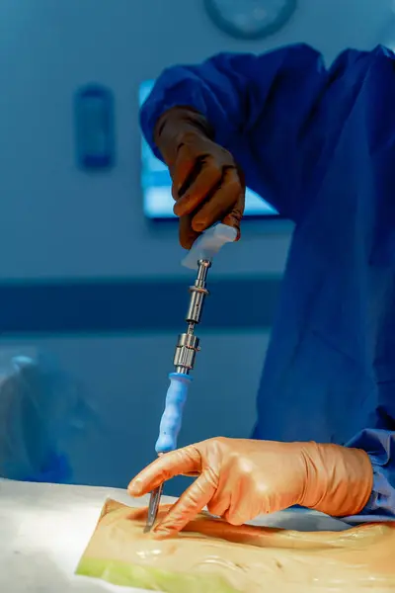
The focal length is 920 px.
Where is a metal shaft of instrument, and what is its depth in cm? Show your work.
Location: (184, 357)
Edge pixels: (148, 531), (205, 260)
Apparent size = sqrt((205 - 148)**2 + (531 - 260)**2) = 277 px
Physical size ~ 27.5 cm
Depth = focal length * physical size / apparent size = 920 * 27.5 / 277 = 91.3 cm
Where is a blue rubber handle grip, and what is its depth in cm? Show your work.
Location: (173, 412)
Edge pixels: (164, 452), (181, 373)
Apparent size = sqrt((181 - 164)**2 + (452 - 373)**2) = 81 px
Physical size ~ 7.9 cm
Depth = focal length * physical size / apparent size = 920 * 7.9 / 81 = 89.7 cm
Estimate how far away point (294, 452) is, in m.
0.877
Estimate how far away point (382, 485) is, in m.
0.879
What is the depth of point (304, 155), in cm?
118.9
